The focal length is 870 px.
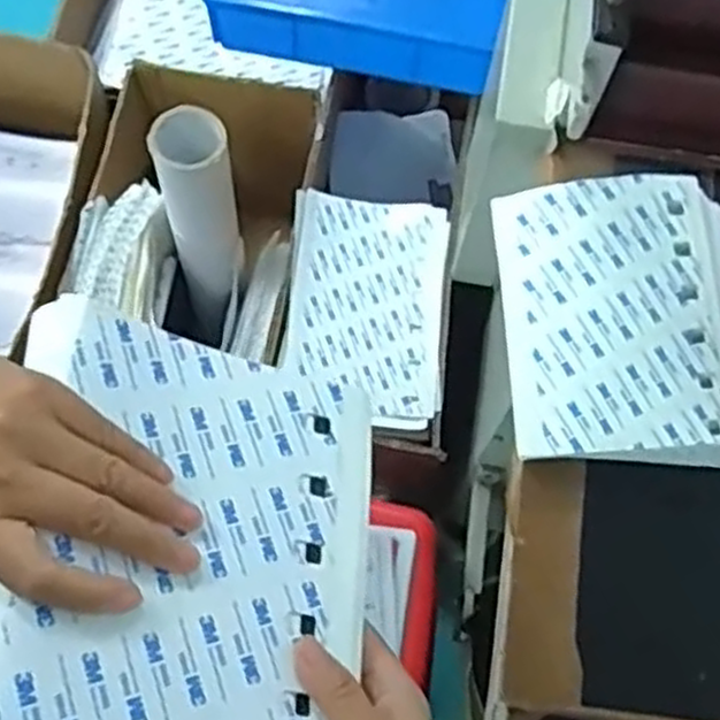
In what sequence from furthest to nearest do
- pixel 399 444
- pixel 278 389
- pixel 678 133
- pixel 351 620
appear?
pixel 399 444 > pixel 678 133 > pixel 278 389 > pixel 351 620

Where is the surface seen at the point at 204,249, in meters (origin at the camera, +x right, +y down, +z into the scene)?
(-0.204, -0.144, 1.166)

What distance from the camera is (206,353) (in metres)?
0.47

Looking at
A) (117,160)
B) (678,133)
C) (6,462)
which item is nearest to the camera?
(6,462)

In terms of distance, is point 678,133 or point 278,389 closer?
point 278,389

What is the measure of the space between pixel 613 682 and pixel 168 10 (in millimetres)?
1080

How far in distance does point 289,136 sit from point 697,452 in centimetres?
81.6

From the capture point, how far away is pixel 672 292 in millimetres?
678

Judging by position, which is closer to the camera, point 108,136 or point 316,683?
point 316,683

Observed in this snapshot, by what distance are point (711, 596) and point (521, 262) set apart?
0.967ft

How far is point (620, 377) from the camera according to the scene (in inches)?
25.75

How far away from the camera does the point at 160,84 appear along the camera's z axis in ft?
3.91

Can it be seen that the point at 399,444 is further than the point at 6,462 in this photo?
Yes

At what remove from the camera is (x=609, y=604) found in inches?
25.23

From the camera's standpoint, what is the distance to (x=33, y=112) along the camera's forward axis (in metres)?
1.27

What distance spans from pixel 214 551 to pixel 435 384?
1.906ft

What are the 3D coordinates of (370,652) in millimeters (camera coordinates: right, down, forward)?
(6, 149, 431)

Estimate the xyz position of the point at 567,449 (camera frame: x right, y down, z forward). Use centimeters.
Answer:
(15.3, 6.6, 63.3)

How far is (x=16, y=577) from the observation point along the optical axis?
34.4cm

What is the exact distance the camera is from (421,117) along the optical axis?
1.29m

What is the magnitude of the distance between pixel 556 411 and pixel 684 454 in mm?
104

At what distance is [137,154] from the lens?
1.14 m

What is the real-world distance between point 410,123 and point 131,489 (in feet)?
3.26
